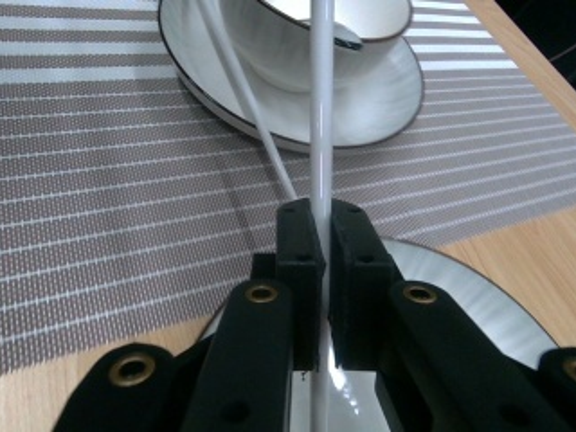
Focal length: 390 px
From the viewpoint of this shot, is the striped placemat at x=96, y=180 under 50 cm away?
Yes.

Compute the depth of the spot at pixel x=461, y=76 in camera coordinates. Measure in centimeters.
35.5 cm.

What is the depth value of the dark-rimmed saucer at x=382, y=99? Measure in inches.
10.9 in.

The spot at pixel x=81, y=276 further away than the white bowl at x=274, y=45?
No.

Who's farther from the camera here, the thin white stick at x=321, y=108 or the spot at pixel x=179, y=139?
The spot at pixel x=179, y=139.

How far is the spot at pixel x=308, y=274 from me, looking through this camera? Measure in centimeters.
7.0 cm.

